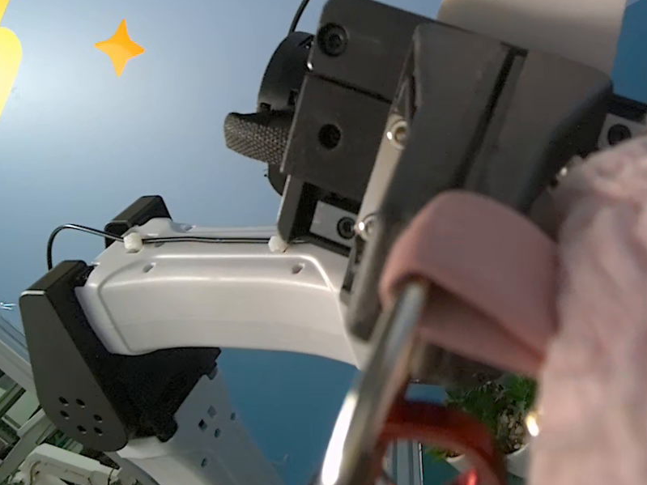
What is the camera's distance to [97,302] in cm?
35.1

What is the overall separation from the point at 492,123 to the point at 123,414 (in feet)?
1.122

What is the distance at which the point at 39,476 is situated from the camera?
1.483 m

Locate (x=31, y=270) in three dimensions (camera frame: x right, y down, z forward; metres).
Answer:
(-0.389, 0.025, 0.875)

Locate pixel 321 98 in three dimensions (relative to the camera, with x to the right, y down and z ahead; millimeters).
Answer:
(0, -38, 152)

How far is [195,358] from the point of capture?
1.370 ft

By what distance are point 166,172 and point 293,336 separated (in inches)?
21.78

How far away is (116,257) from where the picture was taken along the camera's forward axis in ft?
1.124

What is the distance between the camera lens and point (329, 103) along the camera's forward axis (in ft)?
0.499

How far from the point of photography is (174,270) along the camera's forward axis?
32.1 centimetres

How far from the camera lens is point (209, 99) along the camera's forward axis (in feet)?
2.532

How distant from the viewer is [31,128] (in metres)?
0.816

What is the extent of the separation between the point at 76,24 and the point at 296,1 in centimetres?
28.8

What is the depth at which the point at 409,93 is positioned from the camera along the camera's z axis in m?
0.124

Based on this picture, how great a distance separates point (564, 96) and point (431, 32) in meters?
0.037

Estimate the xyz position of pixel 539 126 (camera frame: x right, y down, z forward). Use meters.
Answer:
(0.041, -0.020, 0.096)
